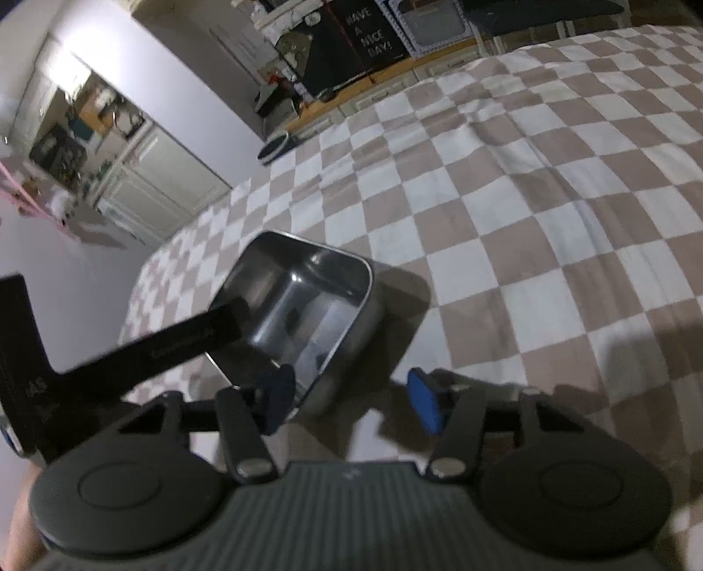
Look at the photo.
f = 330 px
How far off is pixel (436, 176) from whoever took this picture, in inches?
9.4 inches
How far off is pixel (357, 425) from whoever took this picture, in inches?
7.3 inches
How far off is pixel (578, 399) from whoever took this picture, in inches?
5.0 inches
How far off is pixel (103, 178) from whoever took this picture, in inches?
74.2 inches
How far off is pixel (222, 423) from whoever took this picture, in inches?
2.8 inches
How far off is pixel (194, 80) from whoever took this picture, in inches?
54.9 inches
